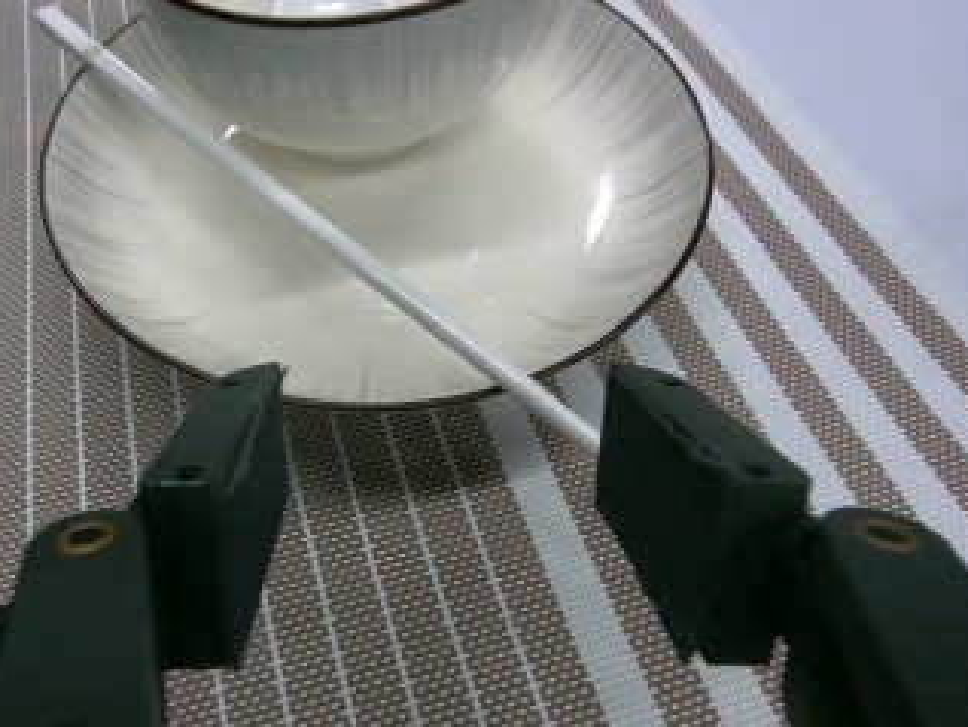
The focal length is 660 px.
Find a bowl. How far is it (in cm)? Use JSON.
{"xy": [342, 80], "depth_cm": 14.9}
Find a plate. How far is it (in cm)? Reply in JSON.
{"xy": [534, 217], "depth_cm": 20.2}
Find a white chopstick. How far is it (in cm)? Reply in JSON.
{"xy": [68, 34], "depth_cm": 19.3}
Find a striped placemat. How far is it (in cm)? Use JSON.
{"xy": [458, 615], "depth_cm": 14.6}
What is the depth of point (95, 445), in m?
0.169
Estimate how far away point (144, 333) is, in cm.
15.1
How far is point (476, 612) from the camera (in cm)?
14.6
